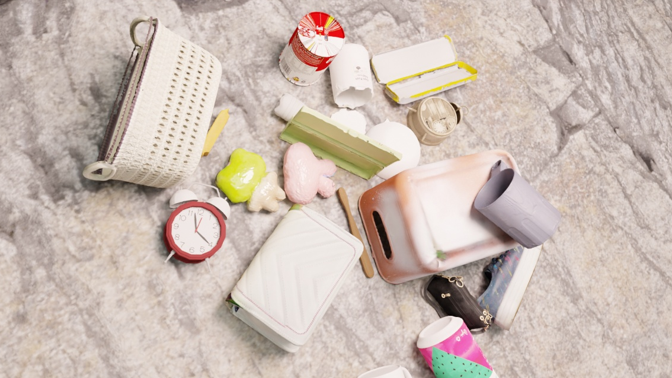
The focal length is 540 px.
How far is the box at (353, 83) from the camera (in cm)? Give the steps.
Edges: (350, 43), (354, 130)
Actual size ≈ 16.1 cm
Size in the image = sqrt((354 - 350)^2 + (130 - 43)^2) = 87 px
Depth = focal length * actual size / size in the image = 540 * 16.1 / 87 = 99.9 cm
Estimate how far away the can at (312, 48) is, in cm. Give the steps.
Edges: (332, 16), (290, 82)
Actual size ≈ 14.0 cm
Size in the image = sqrt((332 - 290)^2 + (82 - 16)^2) = 78 px
Depth = focal length * actual size / size in the image = 540 * 14.0 / 78 = 96.9 cm
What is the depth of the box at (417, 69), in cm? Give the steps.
Edges: (386, 93), (470, 65)
Actual size ≈ 18.0 cm
Size in the image = sqrt((470 - 386)^2 + (93 - 65)^2) = 89 px
Depth = focal length * actual size / size in the image = 540 * 18.0 / 89 = 109.2 cm
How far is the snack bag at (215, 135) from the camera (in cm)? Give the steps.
Edges: (228, 109), (201, 154)
Actual size ≈ 8.9 cm
Size in the image = sqrt((228 - 201)^2 + (154 - 109)^2) = 52 px
Depth = focal length * actual size / size in the image = 540 * 8.9 / 52 = 92.4 cm
